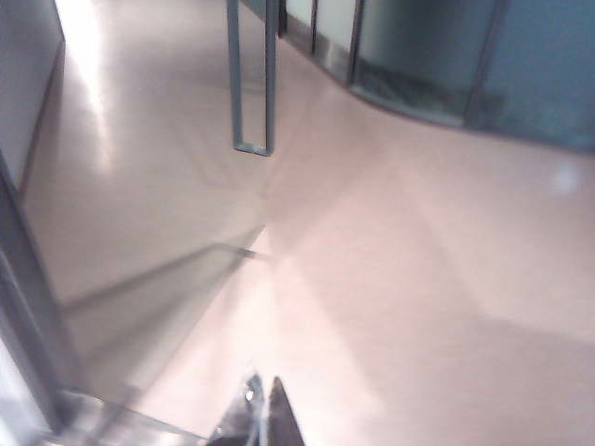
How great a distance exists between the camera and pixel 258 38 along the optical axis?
4.044ft

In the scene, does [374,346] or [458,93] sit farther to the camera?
[458,93]

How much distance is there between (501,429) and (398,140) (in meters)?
1.740

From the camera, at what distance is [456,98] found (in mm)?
2633

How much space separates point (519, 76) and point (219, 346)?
2266 mm

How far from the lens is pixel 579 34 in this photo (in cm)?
223.6

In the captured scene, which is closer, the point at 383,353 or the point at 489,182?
the point at 383,353

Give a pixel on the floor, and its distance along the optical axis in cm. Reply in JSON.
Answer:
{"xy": [372, 279], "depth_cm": 152.9}

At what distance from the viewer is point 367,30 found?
9.099 ft

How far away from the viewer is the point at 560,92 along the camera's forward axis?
242.1 cm

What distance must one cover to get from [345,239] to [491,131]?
154.8 centimetres

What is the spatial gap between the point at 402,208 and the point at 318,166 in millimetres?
514

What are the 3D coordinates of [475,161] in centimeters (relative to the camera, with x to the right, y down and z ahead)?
(97.7, -34.1, 233.9)

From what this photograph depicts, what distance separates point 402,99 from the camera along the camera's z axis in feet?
9.220

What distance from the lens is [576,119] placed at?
97.33 inches

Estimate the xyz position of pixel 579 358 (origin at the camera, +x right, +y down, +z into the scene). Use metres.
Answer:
(0.867, 0.416, 1.300)

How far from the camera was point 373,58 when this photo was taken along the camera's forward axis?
2.830 metres

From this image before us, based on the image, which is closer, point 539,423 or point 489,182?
point 539,423
